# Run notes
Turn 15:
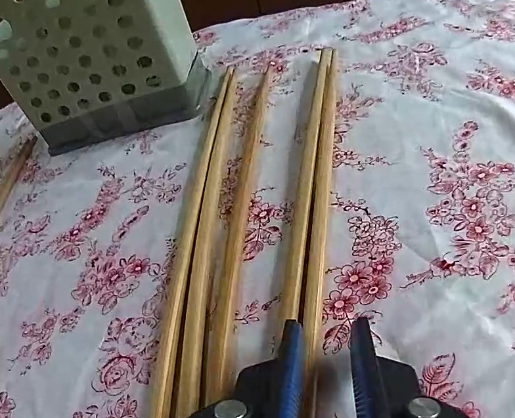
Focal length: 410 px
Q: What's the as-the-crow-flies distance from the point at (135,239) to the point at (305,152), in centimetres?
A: 9.2 centimeters
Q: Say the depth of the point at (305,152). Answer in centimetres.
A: 18.9 centimeters
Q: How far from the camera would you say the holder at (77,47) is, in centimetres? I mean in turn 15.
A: 21.3 centimeters
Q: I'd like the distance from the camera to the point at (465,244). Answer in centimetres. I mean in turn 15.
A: 14.0 centimeters
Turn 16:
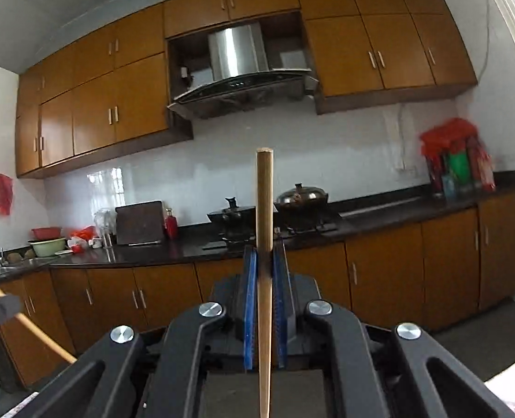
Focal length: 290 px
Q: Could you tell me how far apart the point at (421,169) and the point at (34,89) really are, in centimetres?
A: 319.2 centimeters
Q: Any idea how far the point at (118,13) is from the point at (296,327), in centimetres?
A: 245.3 centimeters
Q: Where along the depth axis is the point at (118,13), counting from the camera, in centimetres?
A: 164.6 centimeters
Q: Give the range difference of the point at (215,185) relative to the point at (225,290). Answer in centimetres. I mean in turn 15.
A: 4.3 centimeters
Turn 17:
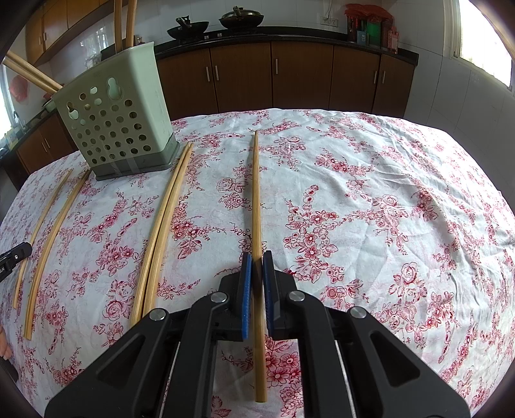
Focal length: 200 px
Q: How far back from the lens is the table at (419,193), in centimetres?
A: 16.0 centimeters
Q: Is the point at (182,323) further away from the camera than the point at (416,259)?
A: no
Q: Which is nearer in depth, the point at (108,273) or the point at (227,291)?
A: the point at (227,291)
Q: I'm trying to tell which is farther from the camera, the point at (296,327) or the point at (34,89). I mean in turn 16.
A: the point at (34,89)
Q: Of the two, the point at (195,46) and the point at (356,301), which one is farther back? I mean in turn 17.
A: the point at (195,46)
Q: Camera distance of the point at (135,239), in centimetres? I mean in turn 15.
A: 19.3 centimeters
